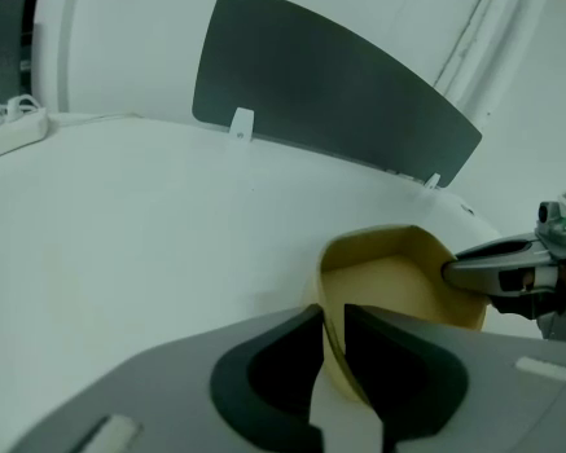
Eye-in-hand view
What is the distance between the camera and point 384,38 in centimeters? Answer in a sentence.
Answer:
From the lens, point 384,38 is about 31.1 centimetres away.
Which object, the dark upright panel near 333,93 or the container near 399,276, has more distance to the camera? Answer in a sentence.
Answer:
Between the container near 399,276 and the dark upright panel near 333,93, the one that lies farther from the camera is the dark upright panel.
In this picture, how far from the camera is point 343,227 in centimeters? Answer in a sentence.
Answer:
Seen from the camera, point 343,227 lies at a depth of 25.5 centimetres.
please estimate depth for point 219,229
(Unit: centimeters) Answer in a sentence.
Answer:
From where the picture was taken, point 219,229 is about 19.9 centimetres away.
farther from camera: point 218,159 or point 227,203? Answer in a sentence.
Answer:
As for point 218,159 and point 227,203, the farther away is point 218,159.
